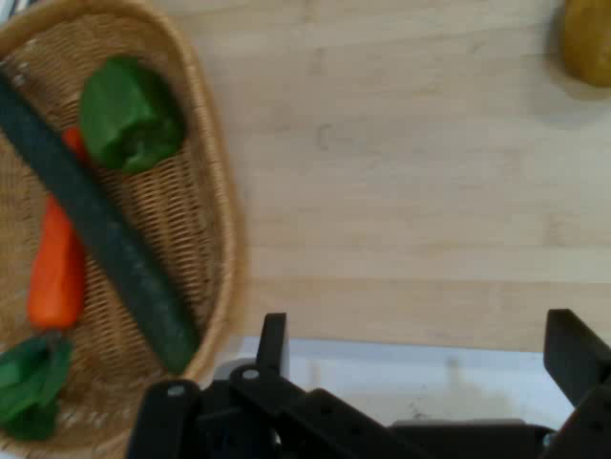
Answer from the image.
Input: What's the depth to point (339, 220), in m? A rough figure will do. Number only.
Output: 0.46
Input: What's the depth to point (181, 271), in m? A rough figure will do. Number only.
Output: 0.47
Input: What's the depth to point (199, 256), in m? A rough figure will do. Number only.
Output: 0.47
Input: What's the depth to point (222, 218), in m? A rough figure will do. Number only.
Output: 0.43
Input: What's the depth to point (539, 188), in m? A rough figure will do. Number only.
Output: 0.42
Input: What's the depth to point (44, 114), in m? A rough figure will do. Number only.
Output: 0.53
